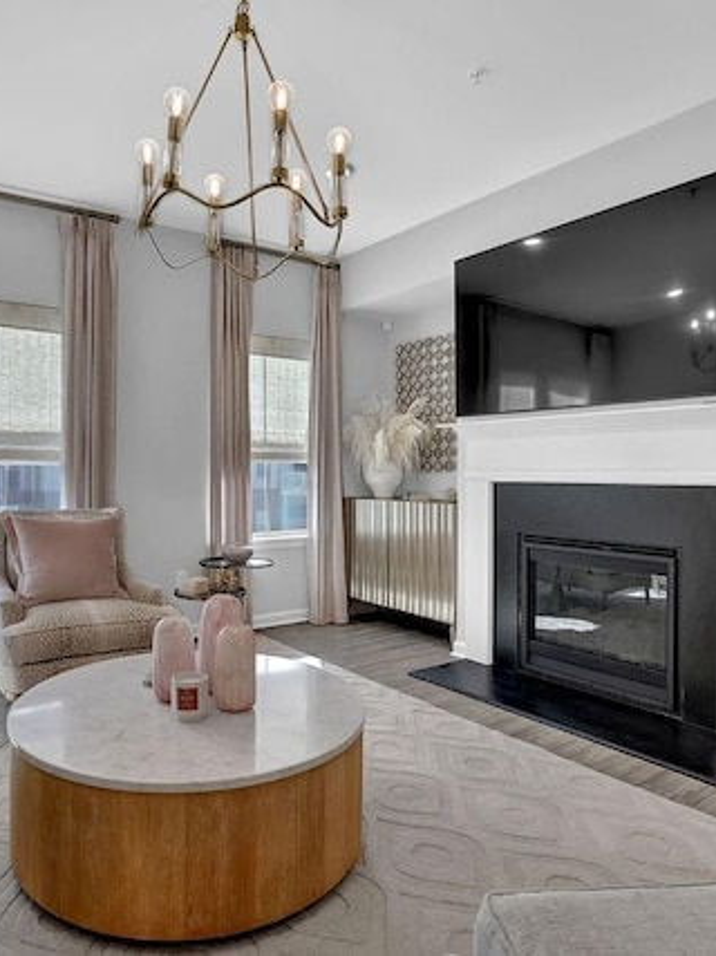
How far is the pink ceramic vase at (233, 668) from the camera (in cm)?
193.3
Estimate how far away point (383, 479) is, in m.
4.84
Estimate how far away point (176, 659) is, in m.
2.02
